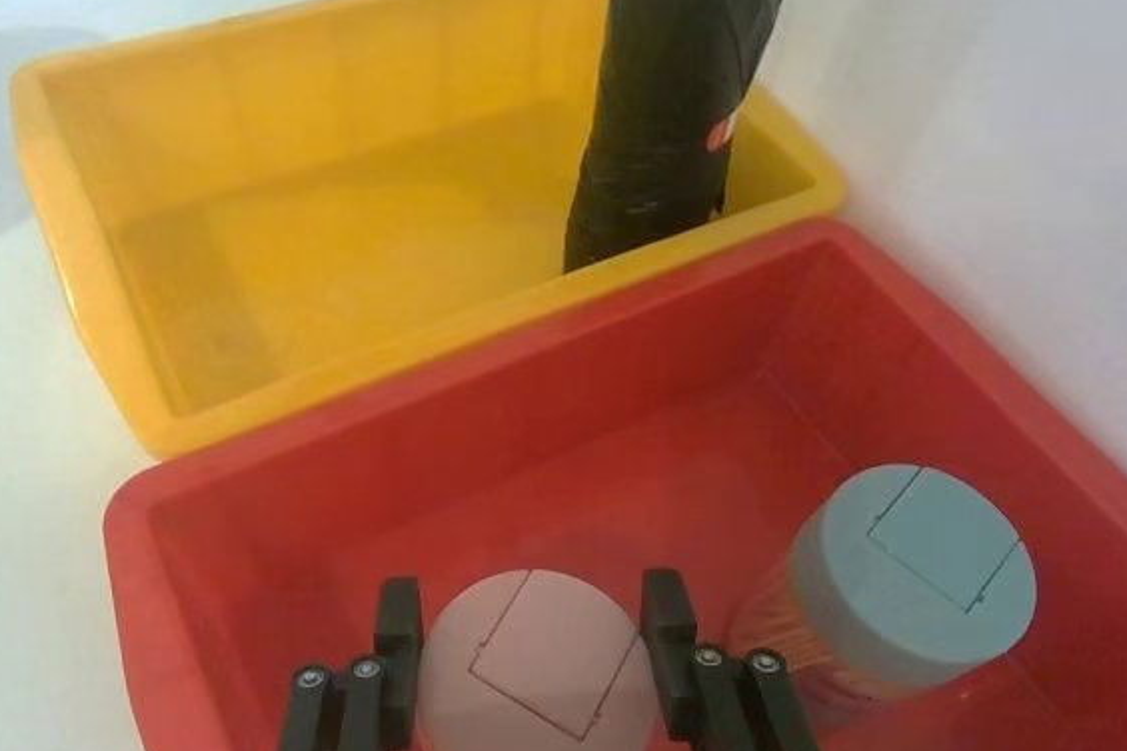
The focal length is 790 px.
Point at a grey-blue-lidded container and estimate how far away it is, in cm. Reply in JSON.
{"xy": [908, 578], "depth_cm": 17.3}
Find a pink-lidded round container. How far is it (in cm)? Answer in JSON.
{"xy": [528, 668], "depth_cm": 16.2}
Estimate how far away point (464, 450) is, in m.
0.24
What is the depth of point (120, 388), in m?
0.20
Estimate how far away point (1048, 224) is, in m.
0.21
